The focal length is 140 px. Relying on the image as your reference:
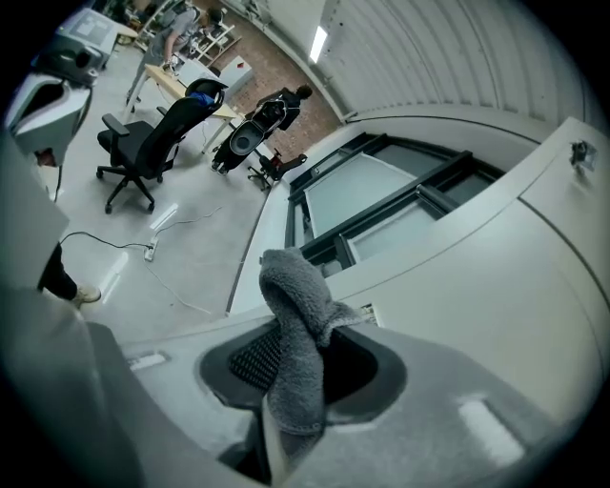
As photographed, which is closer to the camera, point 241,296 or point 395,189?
point 241,296

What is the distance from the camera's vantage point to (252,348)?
62 mm

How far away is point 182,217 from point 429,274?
1.70m

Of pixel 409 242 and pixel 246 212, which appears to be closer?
pixel 409 242

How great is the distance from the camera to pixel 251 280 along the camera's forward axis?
4.006ft

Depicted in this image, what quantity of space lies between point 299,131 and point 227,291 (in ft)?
14.27

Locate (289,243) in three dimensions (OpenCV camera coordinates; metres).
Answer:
(-0.213, -0.012, 1.904)

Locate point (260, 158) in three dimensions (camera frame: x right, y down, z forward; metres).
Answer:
(-0.962, -1.851, 2.767)

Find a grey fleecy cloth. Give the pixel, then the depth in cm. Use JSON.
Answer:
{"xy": [292, 320], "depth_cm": 8.7}

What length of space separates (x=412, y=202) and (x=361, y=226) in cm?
50.5

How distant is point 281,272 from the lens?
9.4 centimetres

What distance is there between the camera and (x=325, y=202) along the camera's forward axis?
203.3 cm

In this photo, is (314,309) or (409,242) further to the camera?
(409,242)

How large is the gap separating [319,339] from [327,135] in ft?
15.61

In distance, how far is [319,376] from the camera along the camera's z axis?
7.2cm

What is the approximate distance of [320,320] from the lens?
0.08m

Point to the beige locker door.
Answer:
[505, 285]

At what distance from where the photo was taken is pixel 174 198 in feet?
3.75

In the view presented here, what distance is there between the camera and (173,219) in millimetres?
1061
